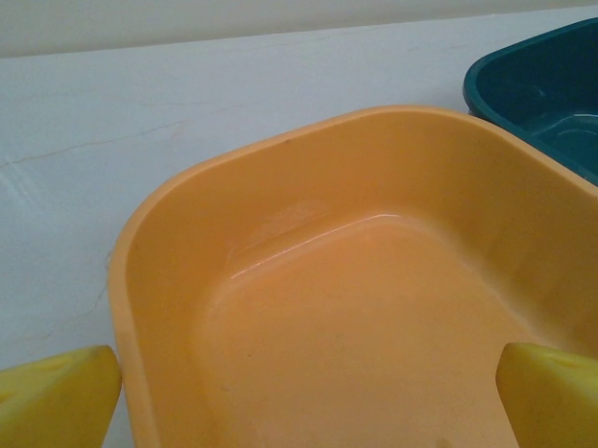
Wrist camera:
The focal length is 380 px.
<question>Could you estimate how far the empty tray floor at (358, 330) is from the camera? [mm]</question>
<answer>166</answer>
<question>is the point at (448, 398) behind the point at (546, 361) depth-wise</question>
<answer>Yes.</answer>
<question>Tell me the distance from the camera to the point at (231, 35). [mm]</question>
<answer>404</answer>
<question>How far into the scene is the point at (146, 292), counting from the camera? [mm]</question>
<answer>125</answer>
